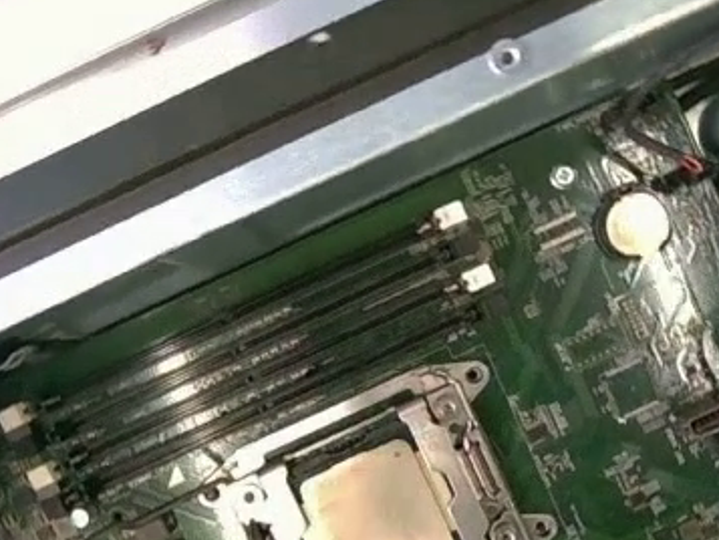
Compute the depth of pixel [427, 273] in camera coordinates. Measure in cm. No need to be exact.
It's 26 cm away.
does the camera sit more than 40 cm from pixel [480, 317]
nope
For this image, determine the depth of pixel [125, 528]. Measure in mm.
Depth: 258 mm.
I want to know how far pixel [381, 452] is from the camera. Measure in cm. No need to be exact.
25 cm, roughly.
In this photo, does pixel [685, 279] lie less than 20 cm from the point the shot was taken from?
nope
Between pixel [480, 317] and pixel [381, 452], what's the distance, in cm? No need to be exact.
Around 5 cm, point to point.
